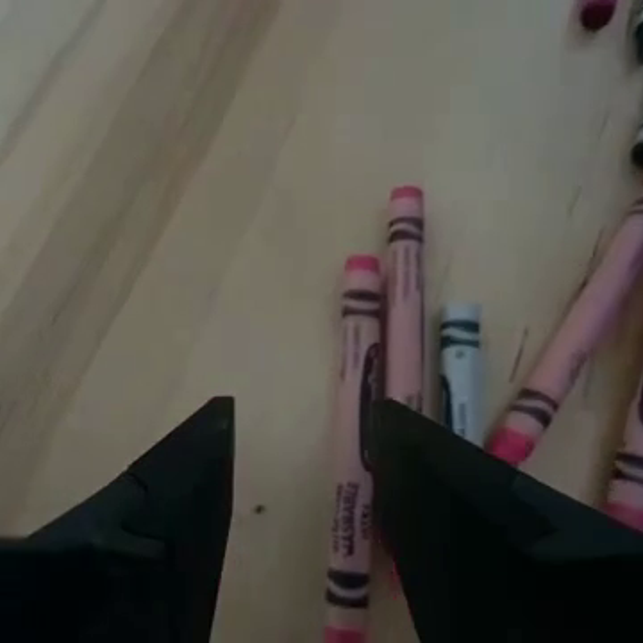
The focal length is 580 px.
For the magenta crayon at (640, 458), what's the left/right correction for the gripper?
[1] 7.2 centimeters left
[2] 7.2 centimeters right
2
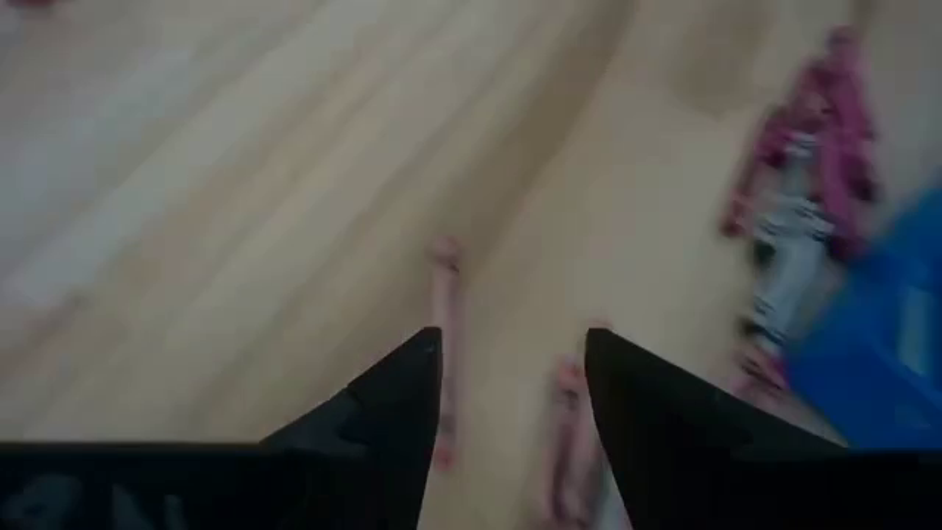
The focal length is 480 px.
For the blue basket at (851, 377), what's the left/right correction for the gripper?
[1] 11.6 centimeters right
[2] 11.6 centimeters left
1
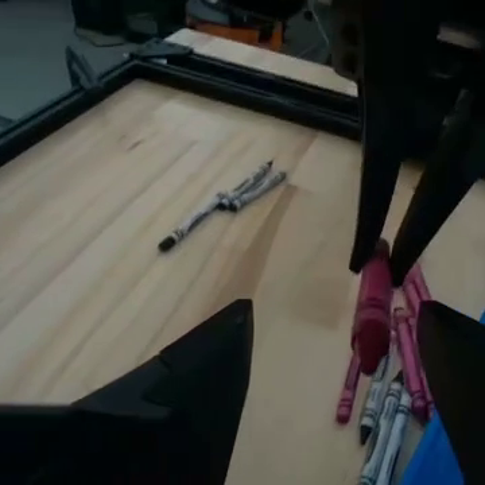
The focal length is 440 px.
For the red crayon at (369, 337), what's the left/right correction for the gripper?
0.6 centimeters right.
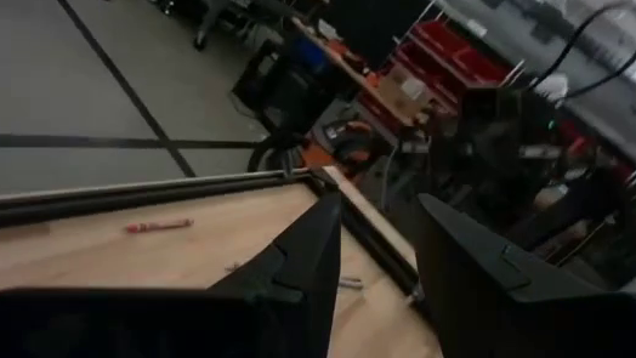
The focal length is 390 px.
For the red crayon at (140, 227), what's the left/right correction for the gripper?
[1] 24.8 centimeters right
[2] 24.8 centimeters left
2
